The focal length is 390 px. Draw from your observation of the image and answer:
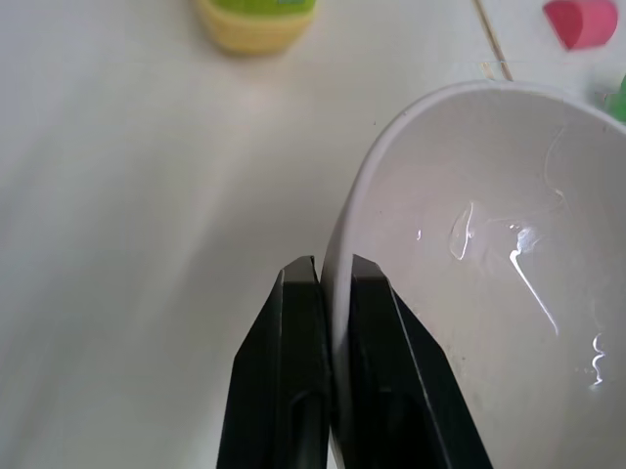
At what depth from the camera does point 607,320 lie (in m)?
0.15

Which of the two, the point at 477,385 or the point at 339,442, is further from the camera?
the point at 477,385

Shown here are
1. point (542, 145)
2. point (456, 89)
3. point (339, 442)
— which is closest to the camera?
point (339, 442)

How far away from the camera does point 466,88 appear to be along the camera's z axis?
0.326 feet

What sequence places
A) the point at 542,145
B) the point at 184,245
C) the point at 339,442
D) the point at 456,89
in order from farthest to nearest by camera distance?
the point at 184,245 > the point at 542,145 > the point at 456,89 > the point at 339,442

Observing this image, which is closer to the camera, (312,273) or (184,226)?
(312,273)

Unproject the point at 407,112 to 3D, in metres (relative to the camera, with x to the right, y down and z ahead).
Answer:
(0.022, -0.027, 0.086)

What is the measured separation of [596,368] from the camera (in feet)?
0.48

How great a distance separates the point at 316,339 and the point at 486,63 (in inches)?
10.53

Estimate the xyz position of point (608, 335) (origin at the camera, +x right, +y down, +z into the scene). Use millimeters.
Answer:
(115, 39, 146)

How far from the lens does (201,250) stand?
175mm

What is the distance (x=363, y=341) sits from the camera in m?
0.06

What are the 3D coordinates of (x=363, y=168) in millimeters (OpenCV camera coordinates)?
(11, -13, 79)

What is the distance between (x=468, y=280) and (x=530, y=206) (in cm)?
3.7

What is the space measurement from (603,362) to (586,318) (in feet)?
0.06

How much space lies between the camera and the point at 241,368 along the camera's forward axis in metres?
0.06

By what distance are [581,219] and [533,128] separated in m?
0.05

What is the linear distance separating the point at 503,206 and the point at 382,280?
92 millimetres

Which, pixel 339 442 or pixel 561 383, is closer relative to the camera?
pixel 339 442

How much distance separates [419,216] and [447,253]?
0.061 feet

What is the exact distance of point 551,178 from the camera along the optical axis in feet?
0.45

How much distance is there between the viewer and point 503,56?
26.8 centimetres

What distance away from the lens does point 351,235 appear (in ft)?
0.24
